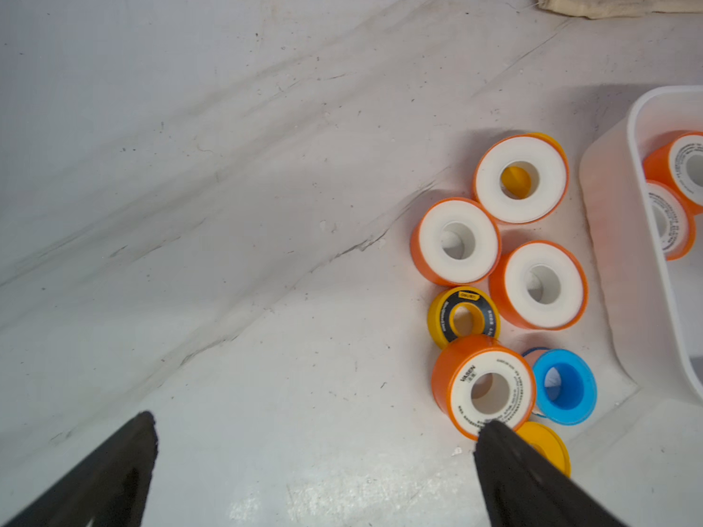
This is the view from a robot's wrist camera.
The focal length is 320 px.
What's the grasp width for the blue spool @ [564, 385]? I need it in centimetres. 5.0 cm
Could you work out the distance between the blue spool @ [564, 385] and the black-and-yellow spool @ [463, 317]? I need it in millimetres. 99 mm
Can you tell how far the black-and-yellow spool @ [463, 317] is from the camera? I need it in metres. 0.274 m
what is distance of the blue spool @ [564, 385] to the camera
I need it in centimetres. 26.8 cm
